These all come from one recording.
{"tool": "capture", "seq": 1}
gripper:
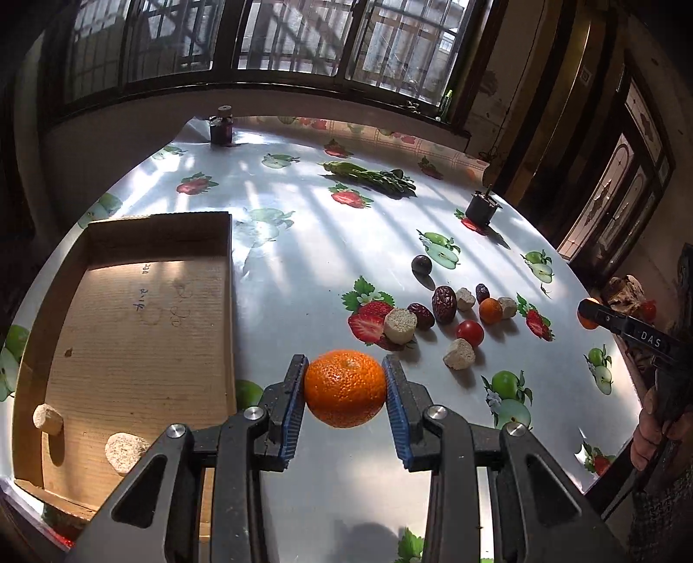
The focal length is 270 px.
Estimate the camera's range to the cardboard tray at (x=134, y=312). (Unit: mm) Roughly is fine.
193 mm.
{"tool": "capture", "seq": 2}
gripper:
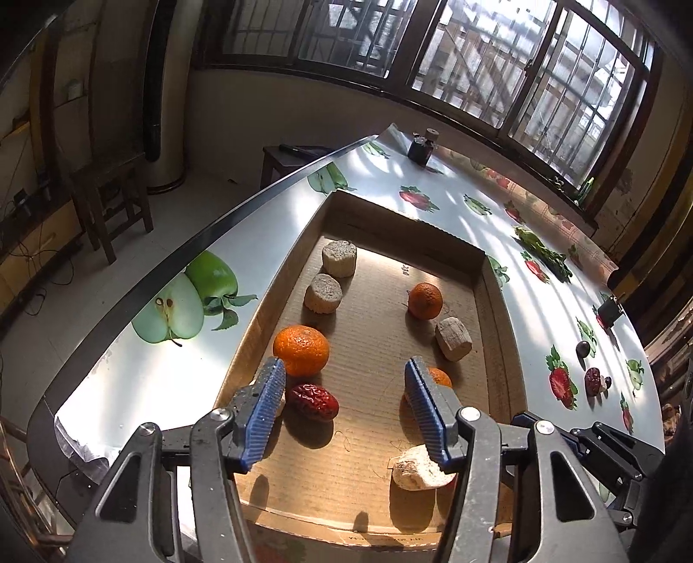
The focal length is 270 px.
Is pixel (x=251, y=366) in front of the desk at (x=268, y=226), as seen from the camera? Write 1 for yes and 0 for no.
1
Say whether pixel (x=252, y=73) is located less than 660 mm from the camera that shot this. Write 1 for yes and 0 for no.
0
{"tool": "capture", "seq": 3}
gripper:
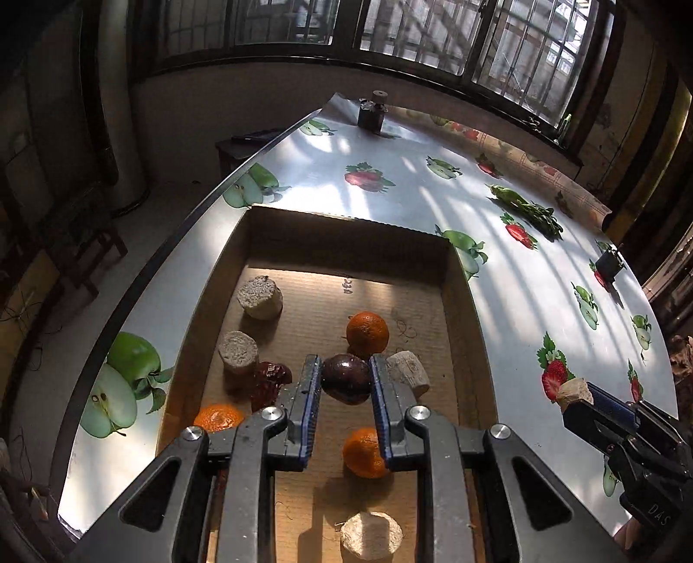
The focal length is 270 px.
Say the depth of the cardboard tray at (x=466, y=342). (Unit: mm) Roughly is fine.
201 mm.
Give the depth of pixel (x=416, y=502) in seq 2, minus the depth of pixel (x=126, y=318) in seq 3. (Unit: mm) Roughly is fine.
-25 mm.
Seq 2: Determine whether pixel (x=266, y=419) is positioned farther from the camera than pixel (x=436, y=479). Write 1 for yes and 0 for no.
0
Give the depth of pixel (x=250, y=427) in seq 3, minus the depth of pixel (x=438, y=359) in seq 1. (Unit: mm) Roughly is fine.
-177 mm.
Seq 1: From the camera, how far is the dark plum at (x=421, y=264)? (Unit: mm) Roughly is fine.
319 mm.
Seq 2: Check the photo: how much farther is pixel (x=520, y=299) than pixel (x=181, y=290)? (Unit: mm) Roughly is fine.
157 mm.
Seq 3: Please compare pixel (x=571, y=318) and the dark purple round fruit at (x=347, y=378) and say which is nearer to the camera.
The dark purple round fruit at (x=347, y=378).
